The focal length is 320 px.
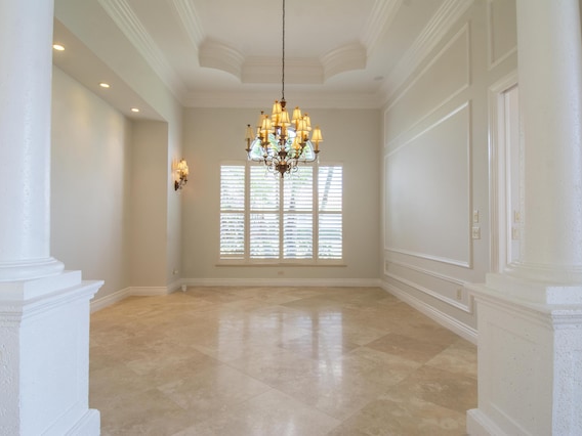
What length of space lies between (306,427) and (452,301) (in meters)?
2.55

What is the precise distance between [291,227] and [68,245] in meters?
3.68

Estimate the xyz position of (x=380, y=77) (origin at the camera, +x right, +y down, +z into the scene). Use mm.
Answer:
(1506, -2380, 5425)

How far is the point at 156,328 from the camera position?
3.54m

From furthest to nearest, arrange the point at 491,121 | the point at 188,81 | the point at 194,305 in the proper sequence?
1. the point at 188,81
2. the point at 194,305
3. the point at 491,121

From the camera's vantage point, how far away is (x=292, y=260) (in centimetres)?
615

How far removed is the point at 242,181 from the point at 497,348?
5082 millimetres

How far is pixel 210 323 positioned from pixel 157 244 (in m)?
2.10

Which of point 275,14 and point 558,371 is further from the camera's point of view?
point 275,14

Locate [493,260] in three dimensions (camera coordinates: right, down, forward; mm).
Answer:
(1877, 395, 3033)

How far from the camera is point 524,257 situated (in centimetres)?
164

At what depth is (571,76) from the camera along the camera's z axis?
1487 millimetres

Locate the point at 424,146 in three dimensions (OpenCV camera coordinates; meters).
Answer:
(1.79, -0.96, 4.35)

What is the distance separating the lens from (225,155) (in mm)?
6053

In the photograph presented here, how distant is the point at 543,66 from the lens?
60.3 inches

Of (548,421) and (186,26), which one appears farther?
(186,26)

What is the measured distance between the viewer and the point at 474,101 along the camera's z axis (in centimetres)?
330

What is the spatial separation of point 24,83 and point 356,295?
5010mm

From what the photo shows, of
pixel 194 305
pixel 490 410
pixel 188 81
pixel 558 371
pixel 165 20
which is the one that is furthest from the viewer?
pixel 188 81

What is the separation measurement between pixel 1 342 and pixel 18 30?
1.36 meters

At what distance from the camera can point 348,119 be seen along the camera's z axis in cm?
623

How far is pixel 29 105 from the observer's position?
1.40 metres

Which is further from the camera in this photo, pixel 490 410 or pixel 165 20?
pixel 165 20
